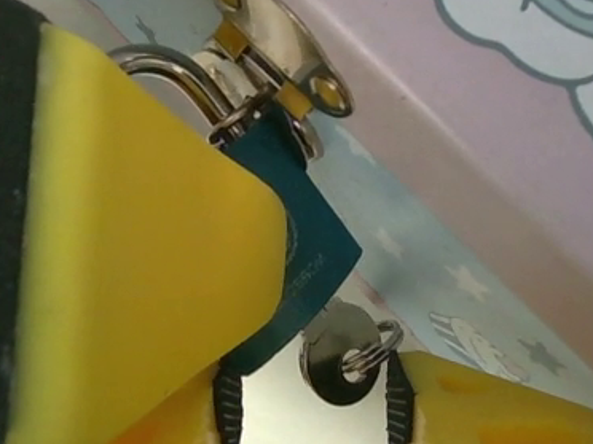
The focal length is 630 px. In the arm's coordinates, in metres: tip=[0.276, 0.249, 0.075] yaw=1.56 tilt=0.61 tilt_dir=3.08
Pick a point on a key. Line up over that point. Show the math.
Key: at (340, 357)
Spot straight below the gripper: (316, 381)
Gap right in the image ≈ 0.003 m
Gap up in the image ≈ 0.004 m
Image right, in the arm's axes = (cos(yaw), sin(yaw)) = (cos(1.56), sin(1.56)) = (0.011, 1.000)
Image up, in the arm's axes = (-sin(yaw), cos(yaw)) = (-1.000, 0.011)
Move = gap right · image right + gap up · image up = 0.003 · (0.011, 1.000) + 0.004 · (-1.000, 0.011) = (-0.004, 0.003) m
Goal = tip + move = (0.276, 0.249) + (-0.004, 0.003) = (0.272, 0.252) m
Length of the move = √((-0.004)² + 0.003²) = 0.005 m
Lined up before moving (within 0.02 m)? 0.005 < 0.02, so yes
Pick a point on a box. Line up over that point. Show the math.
Box: at (518, 94)
Spot straight below the gripper: (316, 381)
Gap right in the image ≈ 0.018 m
Gap up in the image ≈ 0.035 m
Image right, in the arm's axes = (cos(yaw), sin(yaw)) = (cos(1.56), sin(1.56)) = (0.011, 1.000)
Image up, in the arm's axes = (-sin(yaw), cos(yaw)) = (-1.000, 0.011)
Move = gap right · image right + gap up · image up = 0.018 · (0.011, 1.000) + 0.035 · (-1.000, 0.011) = (-0.035, 0.018) m
Goal = tip + move = (0.276, 0.249) + (-0.035, 0.018) = (0.241, 0.267) m
Length of the move = √((-0.035)² + 0.018²) = 0.039 m
Lined up before moving (within 0.02 m)? 0.039 ≥ 0.02, so no
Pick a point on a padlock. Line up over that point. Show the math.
Padlock: at (311, 237)
Spot straight below the gripper: (316, 381)
Gap right in the image ≈ -0.001 m
Gap up in the image ≈ 0.021 m
Image right, in the arm's axes = (cos(yaw), sin(yaw)) = (cos(1.56), sin(1.56)) = (0.011, 1.000)
Image up, in the arm's axes = (-sin(yaw), cos(yaw)) = (-1.000, 0.011)
Move = gap right · image right + gap up · image up = -0.001 · (0.011, 1.000) + 0.021 · (-1.000, 0.011) = (-0.021, -0.001) m
Goal = tip + move = (0.276, 0.249) + (-0.021, -0.001) = (0.255, 0.248) m
Length of the move = √((-0.021)² + (-0.001)²) = 0.021 m
Lined up before moving (within 0.02 m)? 0.021 ≥ 0.02, so no
